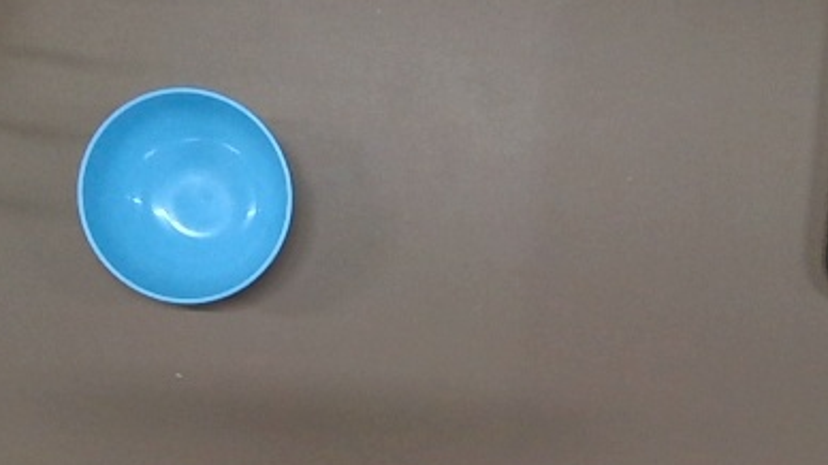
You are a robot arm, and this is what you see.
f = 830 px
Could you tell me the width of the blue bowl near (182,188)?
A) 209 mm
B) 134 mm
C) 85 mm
B

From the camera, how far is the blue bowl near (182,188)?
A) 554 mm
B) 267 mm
A

